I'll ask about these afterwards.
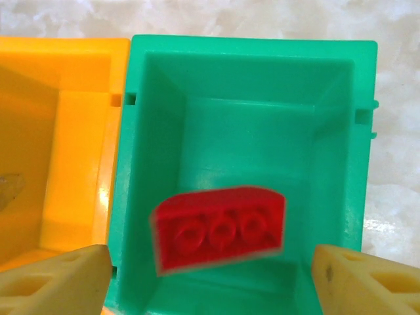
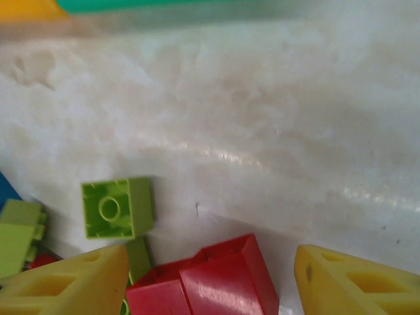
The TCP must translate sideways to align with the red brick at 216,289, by 0.2 centimeters to the right.
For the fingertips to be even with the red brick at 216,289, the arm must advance 0.6 centimeters.
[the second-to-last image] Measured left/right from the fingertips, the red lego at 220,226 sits 0.4 centimeters to the right.
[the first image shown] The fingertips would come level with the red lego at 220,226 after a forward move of 3.2 centimeters.
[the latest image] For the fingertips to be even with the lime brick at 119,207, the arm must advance 4.4 centimeters.
